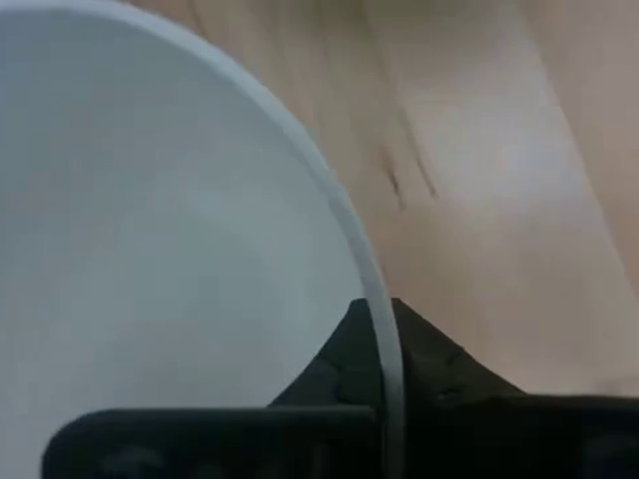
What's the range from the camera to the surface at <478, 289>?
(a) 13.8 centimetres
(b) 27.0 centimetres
(a) 13.8 centimetres
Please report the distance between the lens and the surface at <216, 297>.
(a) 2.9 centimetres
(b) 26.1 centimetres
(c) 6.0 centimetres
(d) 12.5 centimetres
(d) 12.5 centimetres
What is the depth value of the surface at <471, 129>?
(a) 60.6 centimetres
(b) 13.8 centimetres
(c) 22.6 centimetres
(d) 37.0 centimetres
(b) 13.8 centimetres
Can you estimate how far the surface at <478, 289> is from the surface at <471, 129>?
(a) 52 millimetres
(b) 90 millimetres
(a) 52 millimetres
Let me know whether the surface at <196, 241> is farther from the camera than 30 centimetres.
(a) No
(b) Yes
(a) No
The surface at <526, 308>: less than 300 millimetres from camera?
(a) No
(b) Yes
(b) Yes
